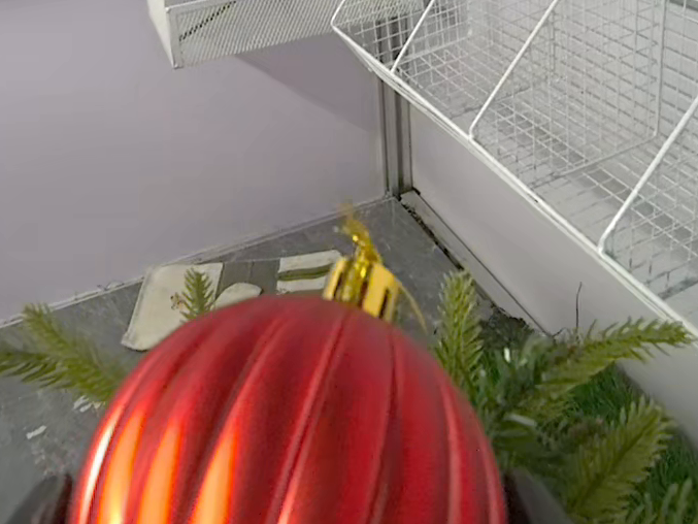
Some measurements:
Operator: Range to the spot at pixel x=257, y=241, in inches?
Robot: 35.4
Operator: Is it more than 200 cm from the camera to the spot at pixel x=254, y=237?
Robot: No.
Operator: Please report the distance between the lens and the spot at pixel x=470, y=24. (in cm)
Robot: 67.7
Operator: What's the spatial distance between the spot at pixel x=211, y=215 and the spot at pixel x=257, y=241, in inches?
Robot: 2.7
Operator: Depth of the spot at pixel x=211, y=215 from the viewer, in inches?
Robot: 34.5
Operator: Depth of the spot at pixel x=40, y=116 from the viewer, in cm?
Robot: 72.7
